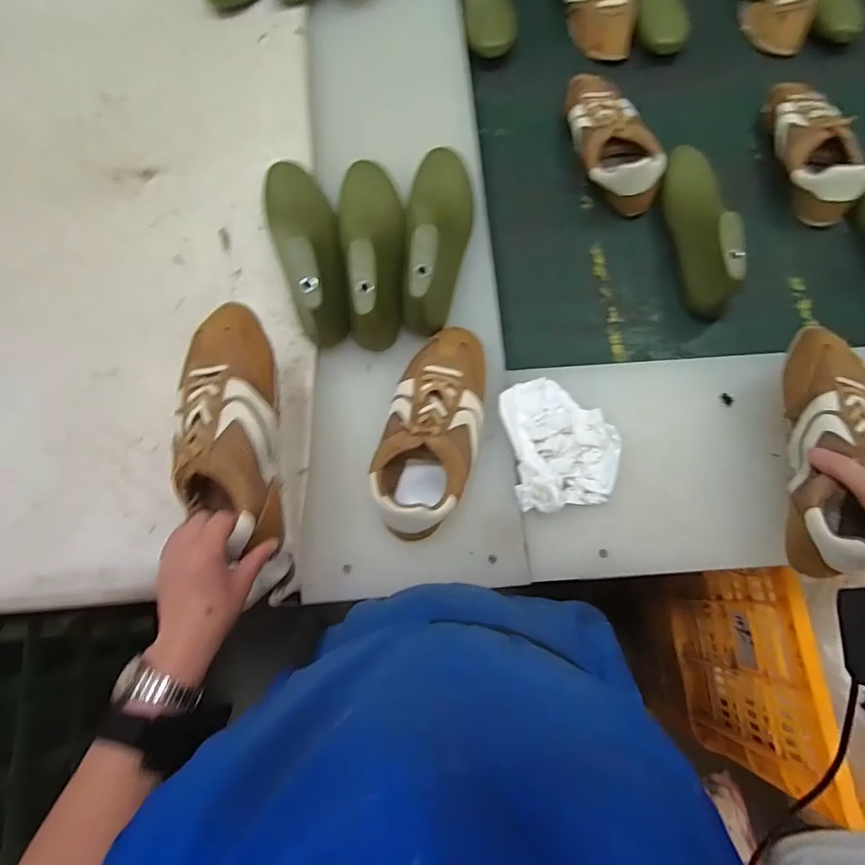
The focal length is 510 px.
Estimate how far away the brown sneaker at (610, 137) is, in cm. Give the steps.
Edge pixels: (569, 82), (652, 201)
Actual size parallel to the image plane ≈ 20.9 cm
Size in pixels = √((652 − 569)² + (201 − 82)²) = 145 px
Depth = focal length × actual size ÷ size in pixels = 510 × 20.9 ÷ 145 = 73.5 cm
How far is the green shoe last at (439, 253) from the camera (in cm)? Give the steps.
Edge pixels: (444, 147), (434, 334)
Actual size parallel to the image plane ≈ 22.4 cm
Size in pixels = √((444 − 434)² + (334 − 147)²) = 187 px
Depth = focal length × actual size ÷ size in pixels = 510 × 22.4 ÷ 187 = 61.1 cm
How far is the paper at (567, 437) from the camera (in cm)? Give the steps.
Edge pixels: (545, 377), (545, 513)
Actual size parallel to the image plane ≈ 15.1 cm
Size in pixels = 513 − 377 = 136 px
Depth = focal length × actual size ÷ size in pixels = 510 × 15.1 ÷ 136 = 56.6 cm
